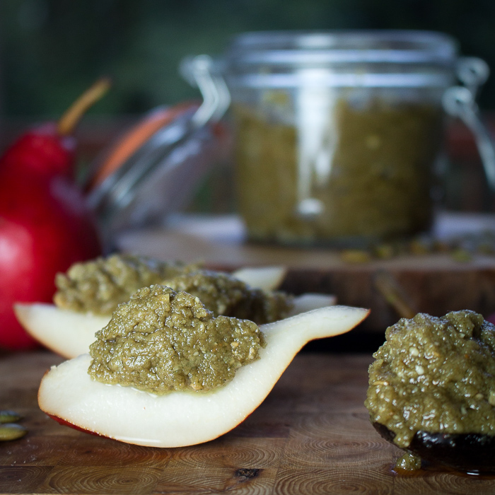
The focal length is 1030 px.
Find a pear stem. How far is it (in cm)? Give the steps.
Pixel: (82, 106)
Opposite edges: (58, 134), (108, 78)
Apparent size = √((108 − 58)² + (134 − 78)²) = 75 px
Actual size ≈ 3.0 cm
Distance = focal length × actual size / apparent size = 1030 × 3.0 / 75 = 41.2 cm
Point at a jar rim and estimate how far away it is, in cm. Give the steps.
Pixel: (342, 47)
Opposite edges: (228, 51), (457, 47)
Apparent size = √((457 − 228)² + (51 − 47)²) = 229 px
Actual size ≈ 9.2 cm
Distance = focal length × actual size / apparent size = 1030 × 9.2 / 229 = 41.4 cm
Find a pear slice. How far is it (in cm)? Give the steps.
Pixel: (185, 408)
Opposite edges: (52, 416), (366, 315)
Apparent size = √((366 − 52)² + (416 − 315)²) = 330 px
Actual size ≈ 9.3 cm
Distance = focal length × actual size / apparent size = 1030 × 9.3 / 330 = 29.0 cm
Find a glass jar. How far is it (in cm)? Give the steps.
Pixel: (338, 132)
Opposite edges: (247, 230), (429, 32)
Apparent size = √((429 − 247)² + (230 − 32)²) = 269 px
Actual size ≈ 10.9 cm
Distance = focal length × actual size / apparent size = 1030 × 10.9 / 269 = 41.7 cm
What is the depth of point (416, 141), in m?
0.416
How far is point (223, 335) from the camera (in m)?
0.289
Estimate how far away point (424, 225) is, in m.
0.434
